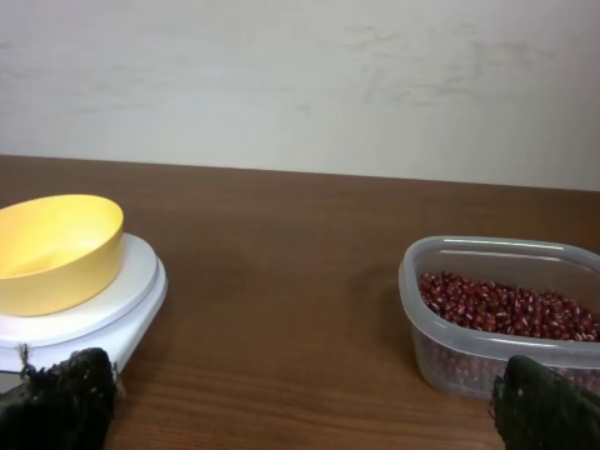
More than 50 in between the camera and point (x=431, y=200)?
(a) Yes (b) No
b
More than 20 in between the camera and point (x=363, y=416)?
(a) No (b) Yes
a
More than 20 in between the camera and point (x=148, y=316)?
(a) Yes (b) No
b
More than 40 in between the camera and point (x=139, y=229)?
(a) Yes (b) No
b
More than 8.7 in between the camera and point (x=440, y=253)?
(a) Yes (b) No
a
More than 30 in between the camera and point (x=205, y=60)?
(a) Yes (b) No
b
